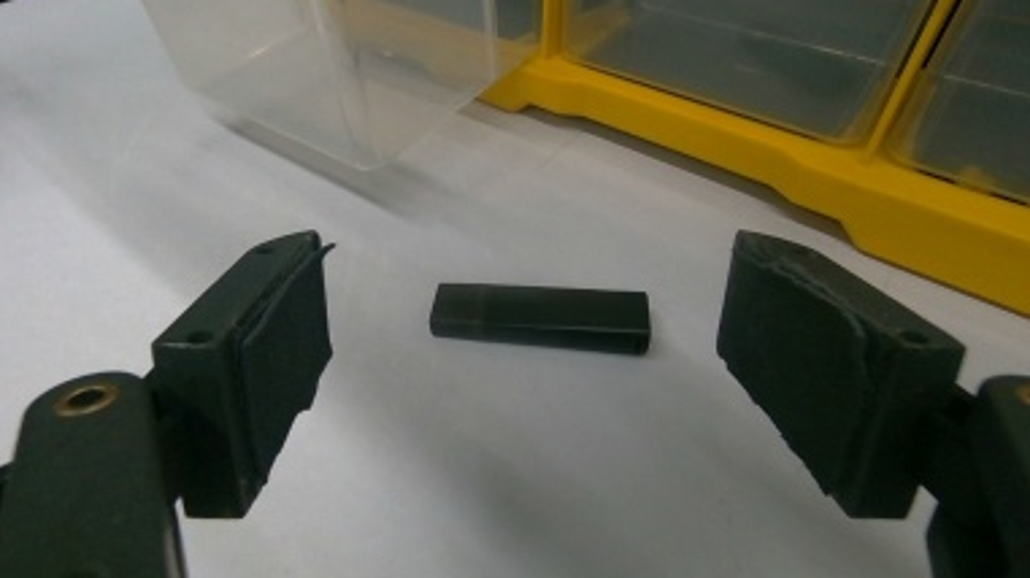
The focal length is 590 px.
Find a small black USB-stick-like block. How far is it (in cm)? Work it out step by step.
Pixel: (542, 320)
Edges: (434, 305), (649, 325)
Size in pixels = sqrt((649 - 434)**2 + (325 - 305)**2) = 216 px
Physical size ~ 6.0 cm
Distance from the camera = focal length * physical size / size in pixels = 590 * 6.0 / 216 = 16.4 cm
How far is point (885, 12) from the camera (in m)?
0.160
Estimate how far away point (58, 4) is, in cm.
37.9
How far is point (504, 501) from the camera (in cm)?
13.6
